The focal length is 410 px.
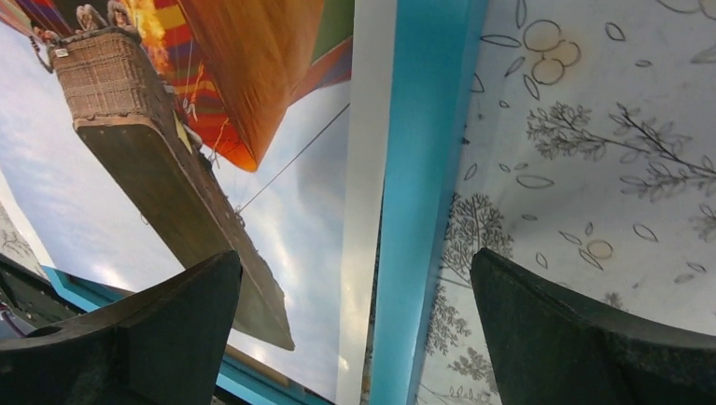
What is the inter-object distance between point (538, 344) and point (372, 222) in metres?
0.09

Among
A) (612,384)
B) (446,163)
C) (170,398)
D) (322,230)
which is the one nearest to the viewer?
(612,384)

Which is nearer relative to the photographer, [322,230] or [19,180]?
[322,230]

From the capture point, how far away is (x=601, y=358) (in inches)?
2.74

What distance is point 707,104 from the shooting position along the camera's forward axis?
10.2 cm

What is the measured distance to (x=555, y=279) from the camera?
0.482 ft

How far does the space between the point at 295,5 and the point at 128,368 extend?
0.12 m

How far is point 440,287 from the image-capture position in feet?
0.58

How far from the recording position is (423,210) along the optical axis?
138mm

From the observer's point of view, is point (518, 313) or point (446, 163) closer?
point (518, 313)

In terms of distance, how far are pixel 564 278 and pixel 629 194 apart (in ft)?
0.13

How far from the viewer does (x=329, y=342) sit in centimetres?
22.8

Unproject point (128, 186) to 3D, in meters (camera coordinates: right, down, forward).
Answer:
(-0.139, -0.010, 0.243)

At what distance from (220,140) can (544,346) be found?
156 mm

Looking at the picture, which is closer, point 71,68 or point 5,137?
point 71,68

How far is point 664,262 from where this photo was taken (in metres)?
0.13

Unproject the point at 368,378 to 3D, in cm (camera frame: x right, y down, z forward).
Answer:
(0.6, 10.0, 22.7)

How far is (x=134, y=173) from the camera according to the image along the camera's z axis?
0.762 feet

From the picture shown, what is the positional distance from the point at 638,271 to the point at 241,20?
6.45 inches

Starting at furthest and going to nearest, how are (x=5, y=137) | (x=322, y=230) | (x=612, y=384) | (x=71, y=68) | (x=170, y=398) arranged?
1. (x=5, y=137)
2. (x=71, y=68)
3. (x=322, y=230)
4. (x=170, y=398)
5. (x=612, y=384)

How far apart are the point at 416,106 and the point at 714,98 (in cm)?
7.5

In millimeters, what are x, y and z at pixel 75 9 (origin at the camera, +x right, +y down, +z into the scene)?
(-130, -89, 185)

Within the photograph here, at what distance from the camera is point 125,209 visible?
259mm
